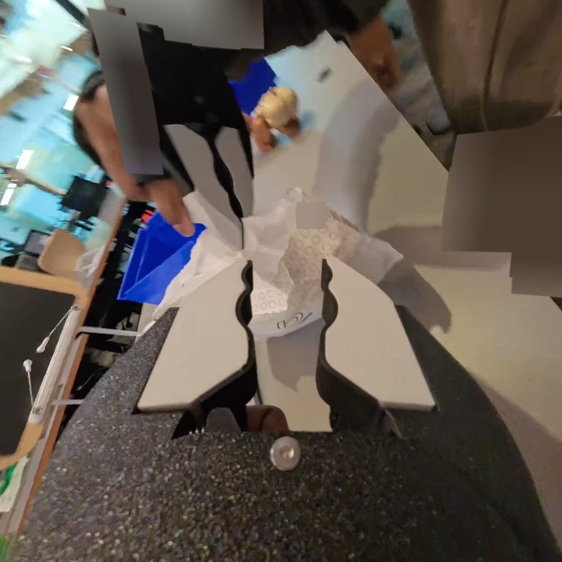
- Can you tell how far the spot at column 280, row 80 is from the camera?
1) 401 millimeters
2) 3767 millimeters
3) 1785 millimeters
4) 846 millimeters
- 4)
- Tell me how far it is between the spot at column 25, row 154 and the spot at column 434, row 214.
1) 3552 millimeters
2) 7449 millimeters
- 2)
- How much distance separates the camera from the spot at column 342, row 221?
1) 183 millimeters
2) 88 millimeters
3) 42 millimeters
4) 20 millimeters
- 1)
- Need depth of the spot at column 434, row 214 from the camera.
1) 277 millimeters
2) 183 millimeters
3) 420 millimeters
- 1)
